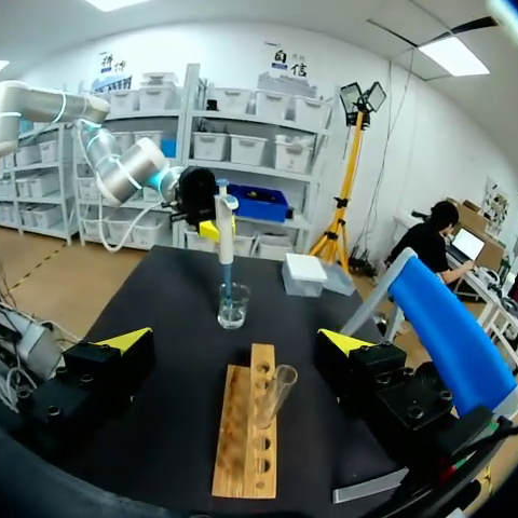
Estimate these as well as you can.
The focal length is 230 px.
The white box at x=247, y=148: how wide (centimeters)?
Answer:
25.6 cm
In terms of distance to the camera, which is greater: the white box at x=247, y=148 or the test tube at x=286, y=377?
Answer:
the white box
